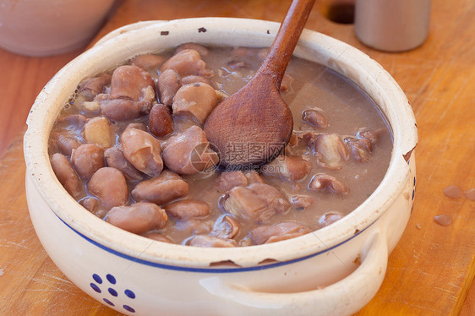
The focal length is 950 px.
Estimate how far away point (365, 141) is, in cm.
47.3
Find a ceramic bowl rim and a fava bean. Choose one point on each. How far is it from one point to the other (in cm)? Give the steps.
Ceramic bowl rim: pixel (223, 254), depth ≈ 39.5 cm
Fava bean: pixel (138, 217), depth ≈ 42.3 cm
Gap in the image plane ≈ 4.1 cm
Depth gap = 42.3 − 39.5 = 2.8 cm
Distance = √(gap in the image plane² + depth gap²) = √(4.1² + 2.8²) = 5.0 cm
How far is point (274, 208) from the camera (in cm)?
44.1
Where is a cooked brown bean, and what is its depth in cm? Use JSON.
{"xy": [255, 202], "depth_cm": 43.9}
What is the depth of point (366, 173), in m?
0.462
